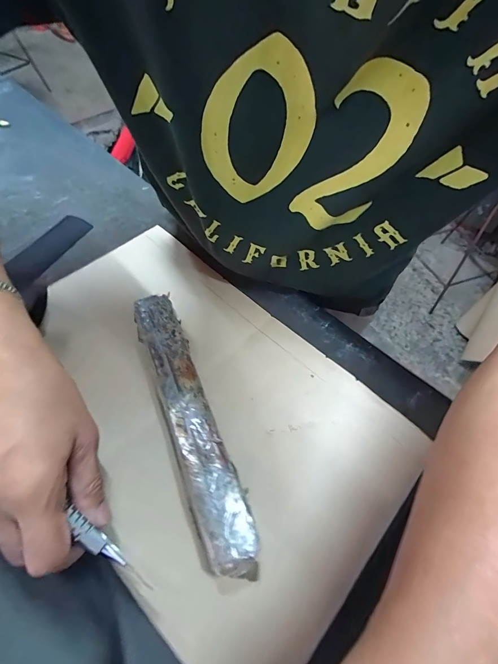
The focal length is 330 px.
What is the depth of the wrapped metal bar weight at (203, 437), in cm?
30.7
